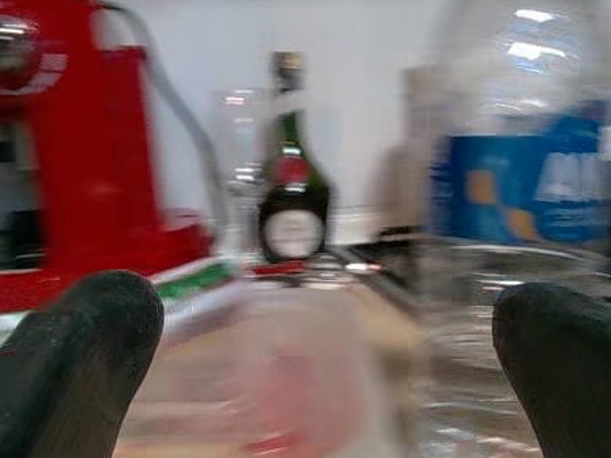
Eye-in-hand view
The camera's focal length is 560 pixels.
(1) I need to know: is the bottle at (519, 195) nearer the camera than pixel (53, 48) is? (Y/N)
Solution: Y.
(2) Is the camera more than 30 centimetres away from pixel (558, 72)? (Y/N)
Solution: N.
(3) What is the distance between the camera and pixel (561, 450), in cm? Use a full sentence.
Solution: The depth at pixel (561, 450) is 8.3 centimetres.
